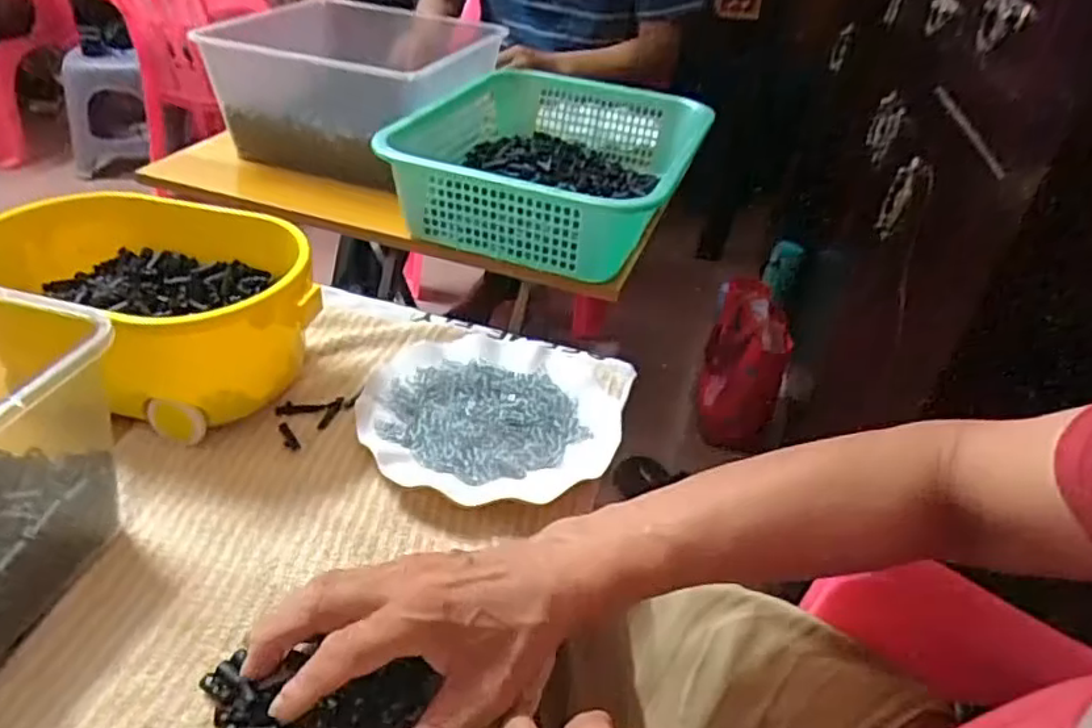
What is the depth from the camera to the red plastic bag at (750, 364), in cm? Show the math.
Edges: (766, 285), (720, 448)
Real size across the line of sight ≈ 31.2 cm
Size in pixels = √((766 - 720)² + (448 - 285)²) = 169 px
Focal length ≈ 740 px
Depth = focal length × real size / size in pixels = 740 × 31.2 / 169 = 136.6 cm
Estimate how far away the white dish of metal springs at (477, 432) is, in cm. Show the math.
Edges: (358, 396), (617, 452)
Real size across the line of sight ≈ 19.6 cm
Size in pixels = √((617 - 358)² + (452 - 396)²) = 265 px
Depth = focal length × real size / size in pixels = 740 × 19.6 / 265 = 54.7 cm
